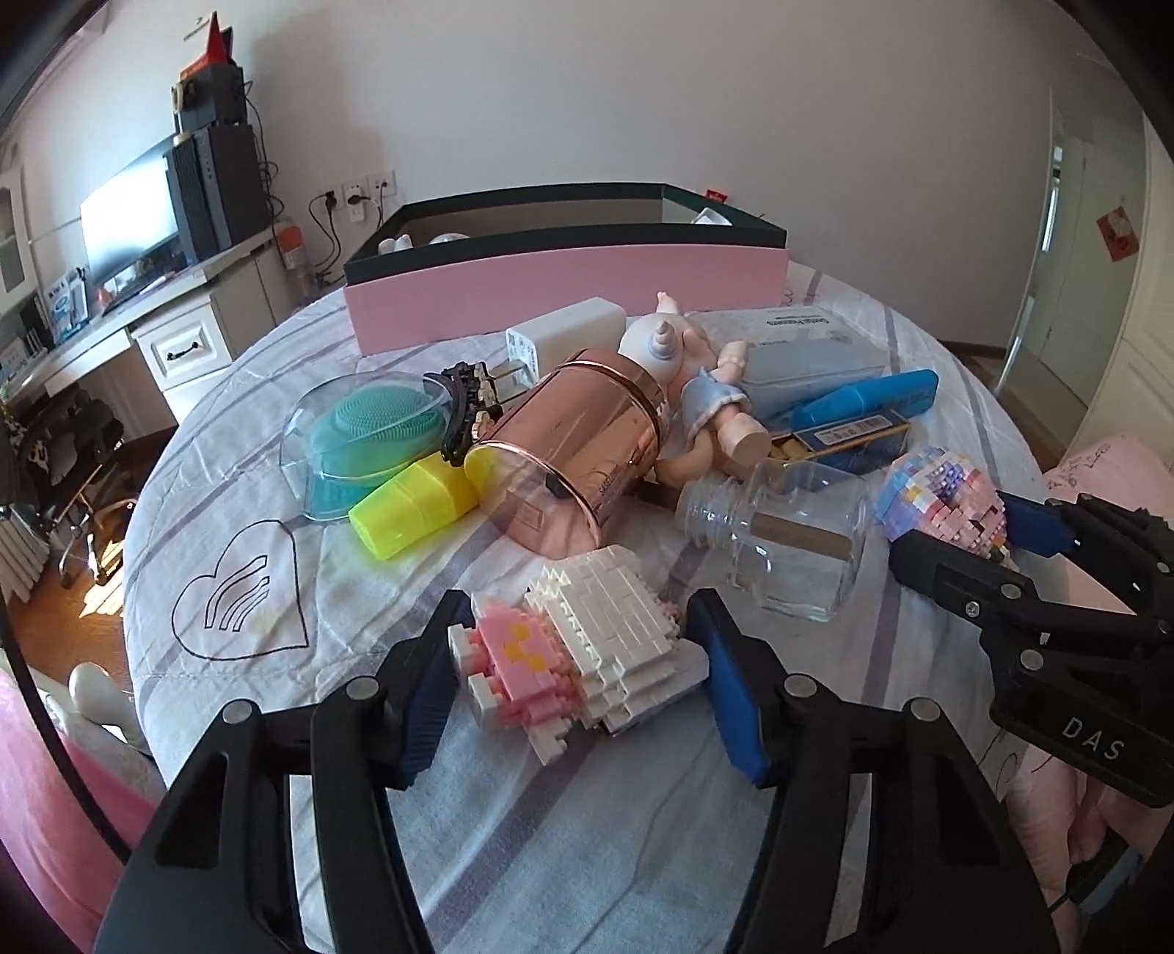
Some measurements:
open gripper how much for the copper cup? 4 cm
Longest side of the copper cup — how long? 7 cm
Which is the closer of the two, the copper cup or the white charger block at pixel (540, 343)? the copper cup
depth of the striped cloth 7 cm
